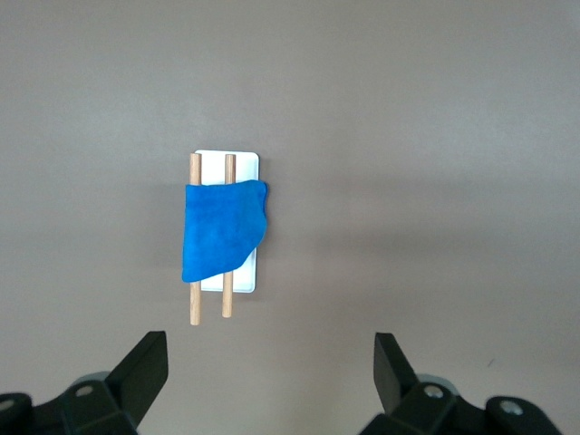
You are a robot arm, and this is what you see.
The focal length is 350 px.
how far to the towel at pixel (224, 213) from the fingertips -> 331 mm
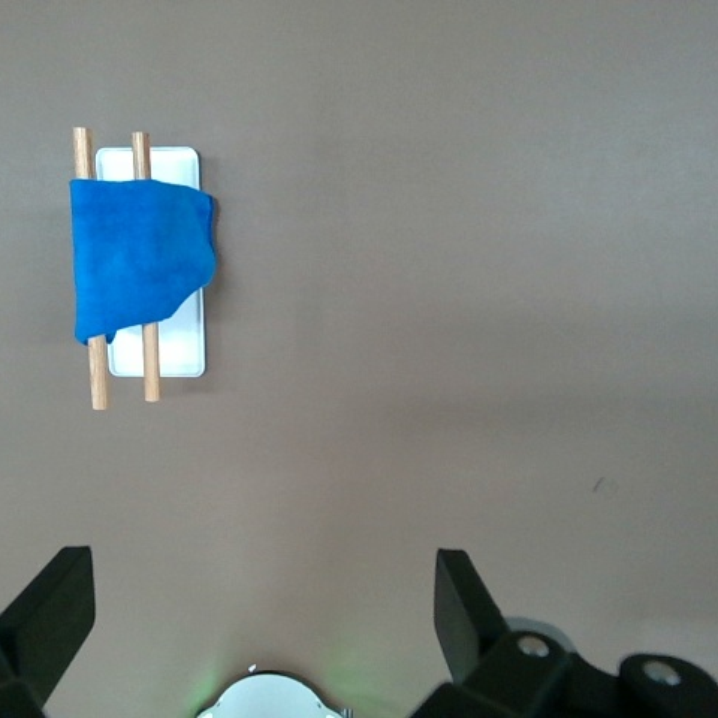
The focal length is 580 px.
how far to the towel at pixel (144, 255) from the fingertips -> 395 mm
